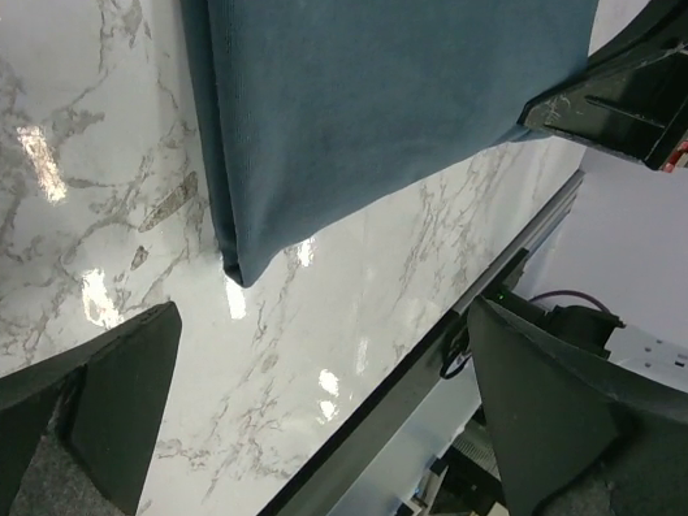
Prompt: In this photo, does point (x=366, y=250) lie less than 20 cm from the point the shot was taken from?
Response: no

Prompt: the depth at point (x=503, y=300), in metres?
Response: 0.620 m, roughly.

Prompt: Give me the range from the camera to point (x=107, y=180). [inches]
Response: 5.7 in from the camera.

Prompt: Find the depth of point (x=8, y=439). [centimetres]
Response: Roughly 6.9 cm from the viewpoint.

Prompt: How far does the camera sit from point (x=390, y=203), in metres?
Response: About 0.302 m from the camera.

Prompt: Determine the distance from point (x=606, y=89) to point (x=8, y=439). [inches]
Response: Close to 12.3 in.

